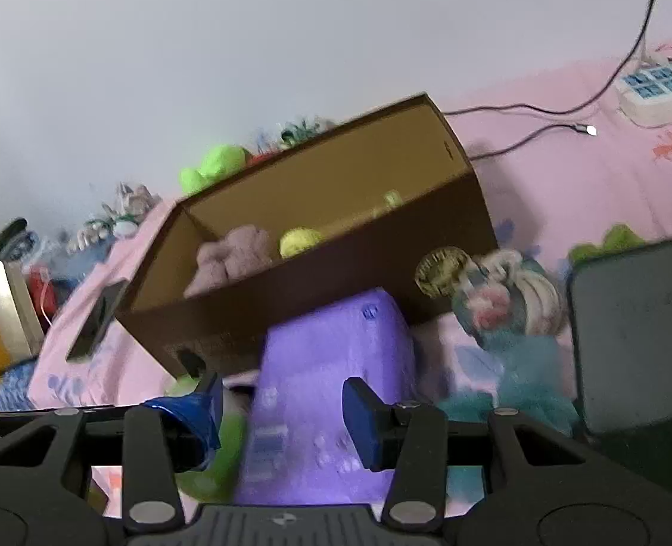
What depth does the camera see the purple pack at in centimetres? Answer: 25.6
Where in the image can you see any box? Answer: (x=316, y=292)
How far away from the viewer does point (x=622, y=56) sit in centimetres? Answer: 51.8
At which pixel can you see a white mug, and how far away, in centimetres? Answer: Not in this picture
